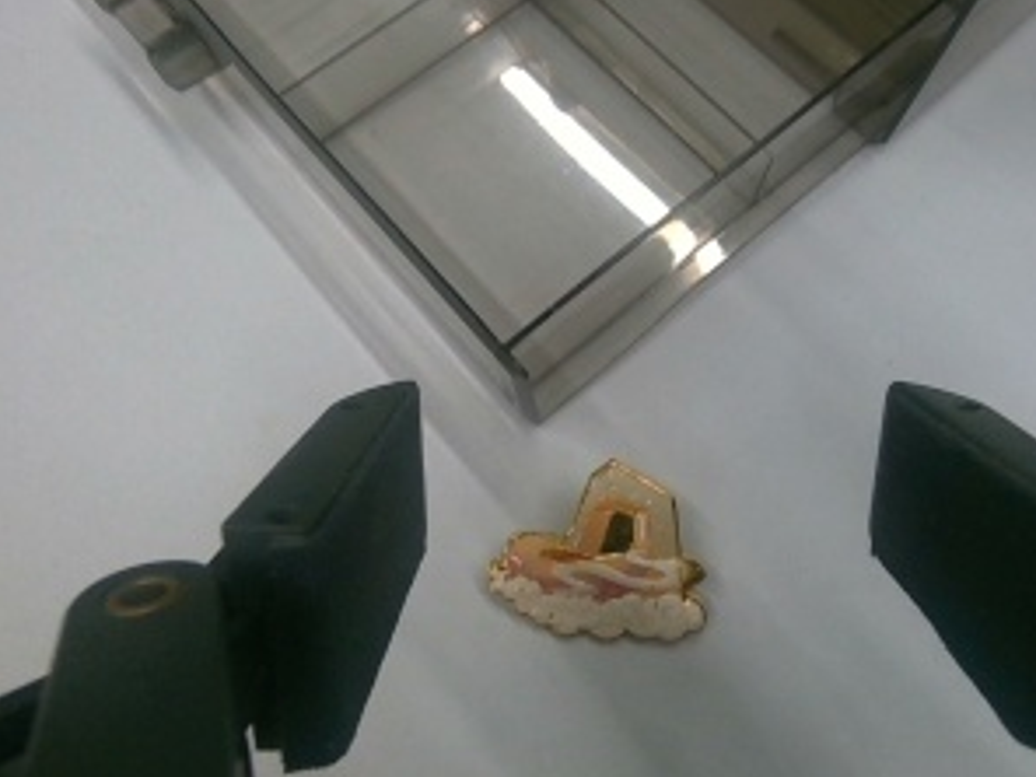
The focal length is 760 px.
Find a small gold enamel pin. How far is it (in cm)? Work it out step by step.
Location: (600, 579)
Endpoints: (551, 625), (677, 525)
Span in the image = sqrt((677 - 551)**2 + (625 - 525)**2) = 161 px
Real span ~ 2.8 cm
Distance = focal length * real span / span in the image = 760 * 2.8 / 161 = 13.2 cm
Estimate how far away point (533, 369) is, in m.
0.149
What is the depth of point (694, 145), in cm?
16.7
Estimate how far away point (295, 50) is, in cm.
17.2
